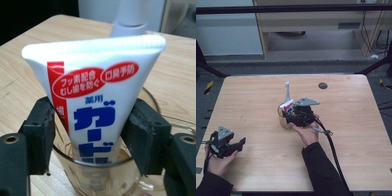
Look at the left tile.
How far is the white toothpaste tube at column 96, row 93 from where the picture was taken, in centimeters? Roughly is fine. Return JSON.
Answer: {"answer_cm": 7}
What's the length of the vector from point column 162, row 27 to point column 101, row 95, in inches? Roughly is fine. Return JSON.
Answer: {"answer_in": 55}
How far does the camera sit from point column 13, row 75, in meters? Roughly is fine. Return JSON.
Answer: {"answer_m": 0.32}
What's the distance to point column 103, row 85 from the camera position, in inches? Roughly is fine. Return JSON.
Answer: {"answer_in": 3}
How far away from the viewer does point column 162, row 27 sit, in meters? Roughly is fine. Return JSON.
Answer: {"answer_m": 1.31}
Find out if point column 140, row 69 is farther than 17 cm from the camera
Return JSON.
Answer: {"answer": false}
